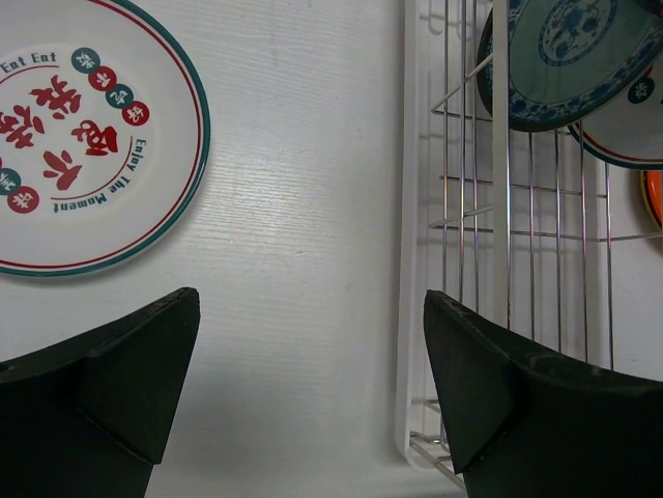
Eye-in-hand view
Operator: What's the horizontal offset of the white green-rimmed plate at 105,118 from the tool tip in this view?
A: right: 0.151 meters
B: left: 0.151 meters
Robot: B
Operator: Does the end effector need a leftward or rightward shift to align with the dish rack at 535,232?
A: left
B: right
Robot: B
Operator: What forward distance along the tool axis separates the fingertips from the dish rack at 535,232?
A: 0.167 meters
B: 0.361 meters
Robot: A
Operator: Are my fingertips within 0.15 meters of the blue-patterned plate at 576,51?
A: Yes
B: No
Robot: B
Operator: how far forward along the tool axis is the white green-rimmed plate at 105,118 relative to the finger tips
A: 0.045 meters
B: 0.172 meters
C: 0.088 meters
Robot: B
